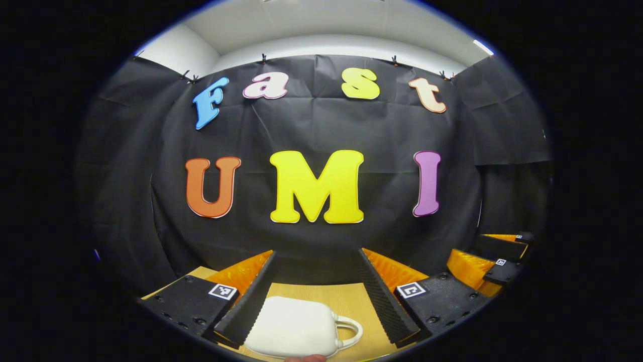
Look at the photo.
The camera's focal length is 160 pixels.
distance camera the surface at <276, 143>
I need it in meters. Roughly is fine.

0.58 m

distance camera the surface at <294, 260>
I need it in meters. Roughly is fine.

0.53 m

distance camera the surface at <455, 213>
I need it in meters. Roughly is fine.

0.55 m

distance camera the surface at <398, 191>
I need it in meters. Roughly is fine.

0.57 m

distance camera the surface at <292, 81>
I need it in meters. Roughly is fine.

0.62 m

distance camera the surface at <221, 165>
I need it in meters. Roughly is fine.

0.56 m

